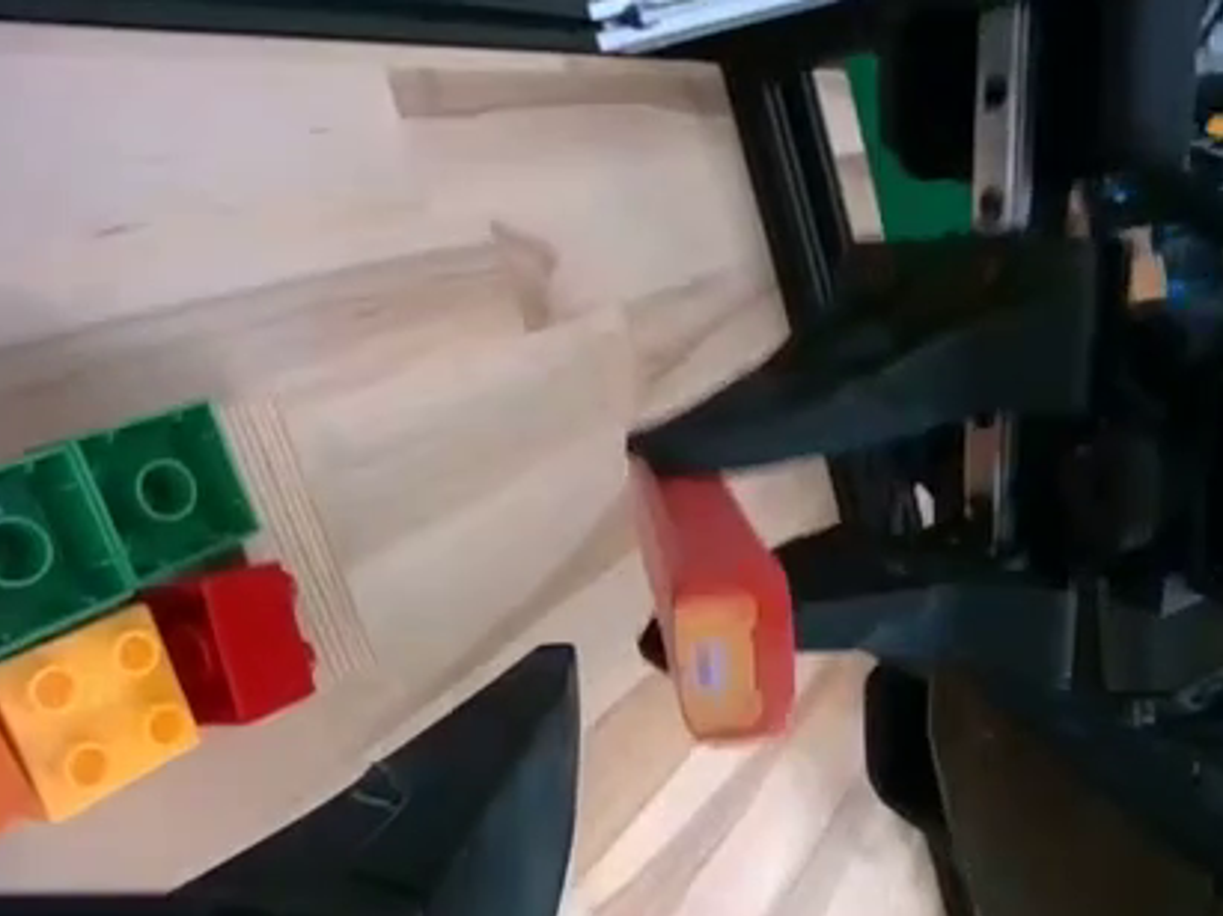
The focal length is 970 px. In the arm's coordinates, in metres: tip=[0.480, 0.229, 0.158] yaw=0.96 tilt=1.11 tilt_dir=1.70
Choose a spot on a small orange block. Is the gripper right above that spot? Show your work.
Small orange block: pixel (84, 694)
Where the gripper would land: (114, 738)
Offset right in the image ≈ -0.007 m
Offset up in the image ≈ 0.008 m
Image right, in the arm's axes = (cos(yaw), sin(yaw)) = (cos(0.96), sin(0.96)) = (0.574, 0.819)
Image up, in the arm's axes = (-sin(yaw), cos(yaw)) = (-0.819, 0.574)
Move = offset right × image right + offset up × image up = -0.007 × (0.574, 0.819) + 0.008 × (-0.819, 0.574) = (-0.011, -0.001) m
Target = tip + move = (0.480, 0.229) + (-0.011, -0.001) = (0.469, 0.228) m
Distance to move = √((-0.011)² + (-0.001)²) = 0.011 m
Lined up (within 0.02 m)? 0.011 < 0.02, so yes
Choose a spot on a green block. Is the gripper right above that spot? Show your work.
Green block: pixel (7, 533)
Where the gripper would land: (114, 738)
Offset right in the image ≈ -0.025 m
Offset up in the image ≈ 0.035 m
Image right, in the arm's axes = (cos(yaw), sin(yaw)) = (cos(0.96), sin(0.96)) = (0.574, 0.819)
Image up, in the arm's axes = (-sin(yaw), cos(yaw)) = (-0.819, 0.574)
Move = offset right × image right + offset up × image up = -0.025 × (0.574, 0.819) + 0.035 × (-0.819, 0.574) = (-0.043, 0.000) m
Target = tip + move = (0.480, 0.229) + (-0.043, 0.000) = (0.437, 0.229) m
Distance to move = √((-0.043)² + 0.000²) = 0.043 m
Lined up (within 0.02 m)? 0.043 ≥ 0.02, so no
